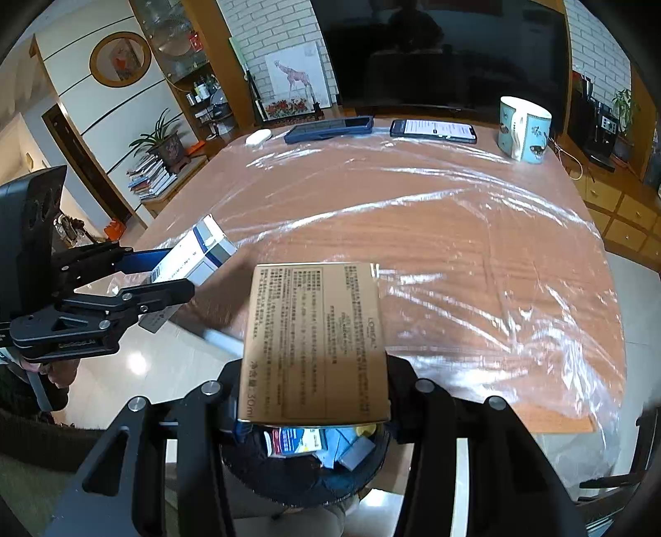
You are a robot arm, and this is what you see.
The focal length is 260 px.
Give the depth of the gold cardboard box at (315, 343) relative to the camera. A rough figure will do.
8 cm
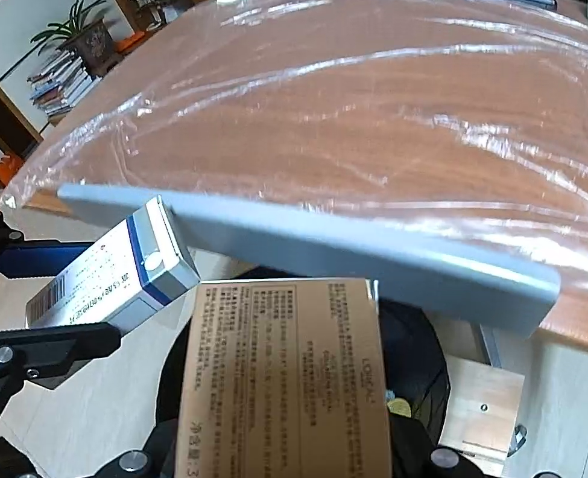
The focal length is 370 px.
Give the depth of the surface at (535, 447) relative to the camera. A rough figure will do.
65 cm
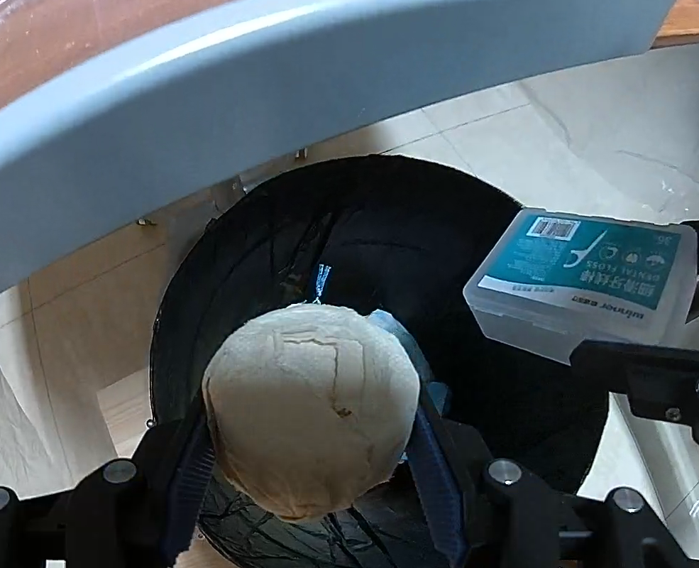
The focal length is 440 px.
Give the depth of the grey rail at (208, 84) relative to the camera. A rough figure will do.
7 cm
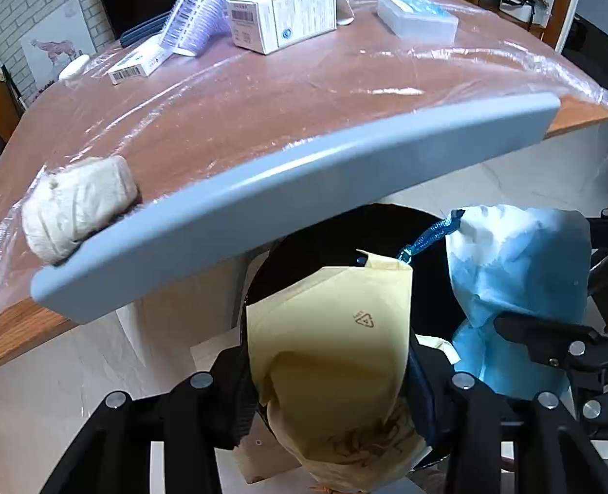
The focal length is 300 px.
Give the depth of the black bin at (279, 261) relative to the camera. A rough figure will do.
26 cm
